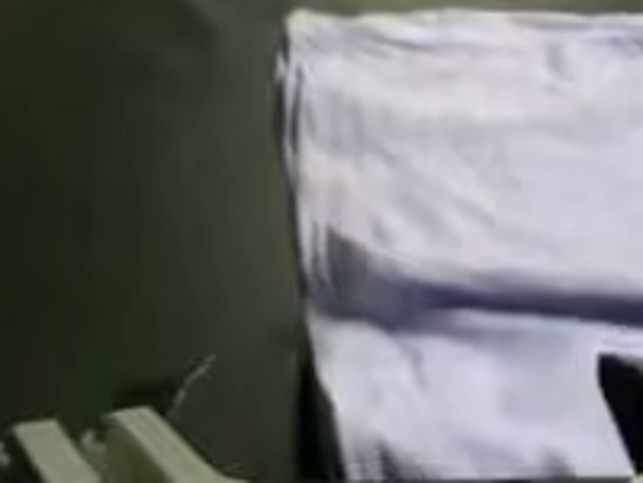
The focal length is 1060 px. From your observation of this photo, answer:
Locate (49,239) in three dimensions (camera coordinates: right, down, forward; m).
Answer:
(-0.086, -0.001, 0.343)

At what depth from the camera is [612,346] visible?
290 millimetres

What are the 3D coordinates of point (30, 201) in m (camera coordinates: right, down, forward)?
(-0.098, -0.014, 0.364)

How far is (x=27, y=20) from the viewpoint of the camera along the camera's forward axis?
0.495 metres

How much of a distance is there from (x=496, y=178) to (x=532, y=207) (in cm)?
2.2

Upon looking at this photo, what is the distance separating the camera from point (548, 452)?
10.06 inches

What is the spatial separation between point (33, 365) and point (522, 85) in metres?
0.232

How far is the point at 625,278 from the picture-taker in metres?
0.316

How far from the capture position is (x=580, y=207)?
352mm

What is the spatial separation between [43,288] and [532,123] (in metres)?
0.192

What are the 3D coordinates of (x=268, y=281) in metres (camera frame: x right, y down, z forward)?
(-0.016, 0.011, 0.323)

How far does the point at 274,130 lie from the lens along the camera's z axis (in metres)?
0.404

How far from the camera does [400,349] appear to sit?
0.291 meters

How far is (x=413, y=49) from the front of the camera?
0.454m

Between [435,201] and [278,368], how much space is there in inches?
3.76

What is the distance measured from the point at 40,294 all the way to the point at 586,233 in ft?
0.559

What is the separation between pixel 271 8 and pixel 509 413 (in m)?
0.296

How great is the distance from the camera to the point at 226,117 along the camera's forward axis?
16.25 inches
